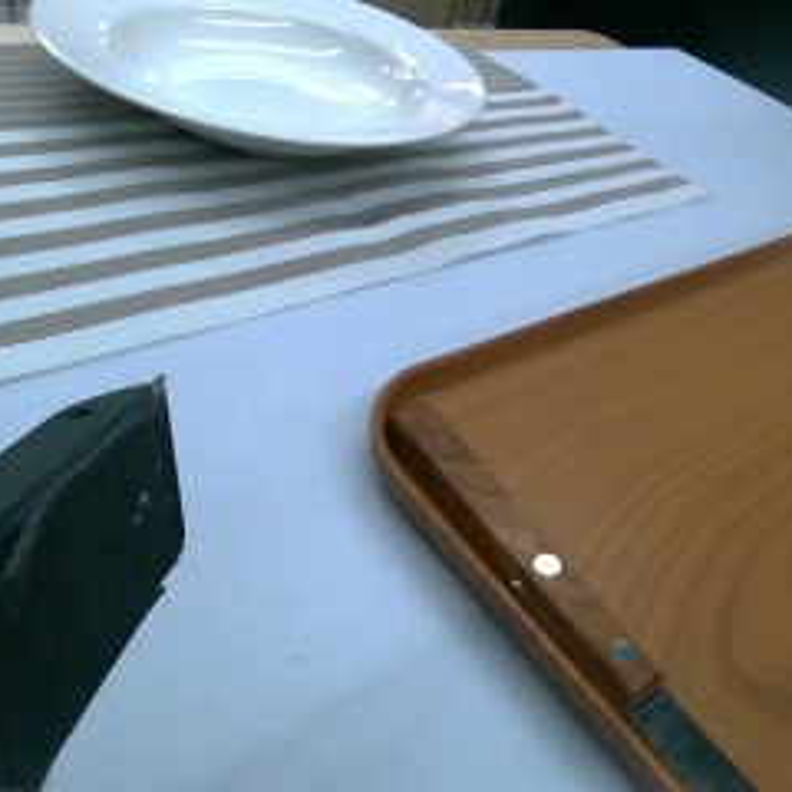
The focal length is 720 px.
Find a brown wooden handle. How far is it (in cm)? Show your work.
Location: (486, 516)
Opposite edges: (399, 411), (641, 696)
Span in the image = sqrt((641 - 399)**2 + (696 - 411)**2) = 374 px
Real span ~ 9.6 cm
Depth = focal length * real span / span in the image = 720 * 9.6 / 374 = 18.5 cm
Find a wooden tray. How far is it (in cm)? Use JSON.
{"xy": [674, 420], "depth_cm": 25.2}
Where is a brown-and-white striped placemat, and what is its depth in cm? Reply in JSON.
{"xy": [11, 232], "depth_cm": 24.5}
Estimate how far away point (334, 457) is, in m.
0.206
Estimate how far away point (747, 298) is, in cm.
33.6
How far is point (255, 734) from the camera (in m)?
0.147
